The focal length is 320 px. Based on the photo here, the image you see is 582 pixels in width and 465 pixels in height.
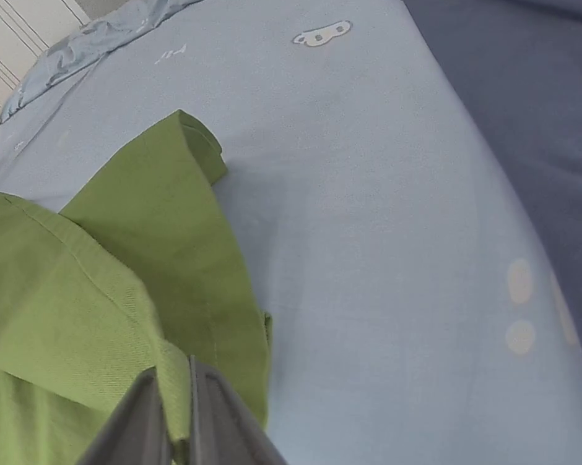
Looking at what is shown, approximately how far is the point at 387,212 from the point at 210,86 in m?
0.206

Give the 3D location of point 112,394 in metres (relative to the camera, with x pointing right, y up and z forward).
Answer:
(-0.068, -0.070, 0.111)

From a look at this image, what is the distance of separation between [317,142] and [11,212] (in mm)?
242

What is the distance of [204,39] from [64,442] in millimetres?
424

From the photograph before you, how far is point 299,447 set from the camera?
4.09 inches

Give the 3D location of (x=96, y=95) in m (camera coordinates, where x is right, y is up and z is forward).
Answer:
(-0.296, 0.221, 0.412)

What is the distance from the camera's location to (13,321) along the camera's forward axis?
5.16 inches

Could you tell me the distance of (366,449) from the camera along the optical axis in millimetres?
99

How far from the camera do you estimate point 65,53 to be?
65.3 cm

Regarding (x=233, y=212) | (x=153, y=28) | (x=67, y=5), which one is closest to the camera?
(x=233, y=212)

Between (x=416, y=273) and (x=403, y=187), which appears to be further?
(x=403, y=187)

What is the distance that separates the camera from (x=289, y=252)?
150mm

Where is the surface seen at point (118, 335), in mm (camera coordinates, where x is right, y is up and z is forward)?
(-69, -45, 118)

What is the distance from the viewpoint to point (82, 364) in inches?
4.50

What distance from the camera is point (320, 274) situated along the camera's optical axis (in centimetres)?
13.9

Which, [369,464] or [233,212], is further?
[233,212]

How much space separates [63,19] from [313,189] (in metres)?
1.541

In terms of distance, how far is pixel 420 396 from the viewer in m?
0.104

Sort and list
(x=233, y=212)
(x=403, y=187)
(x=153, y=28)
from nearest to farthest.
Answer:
(x=403, y=187)
(x=233, y=212)
(x=153, y=28)

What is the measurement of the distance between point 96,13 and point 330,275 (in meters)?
1.510

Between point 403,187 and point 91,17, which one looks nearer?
point 403,187

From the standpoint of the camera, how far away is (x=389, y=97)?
0.609 feet

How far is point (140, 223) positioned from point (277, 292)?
73 millimetres
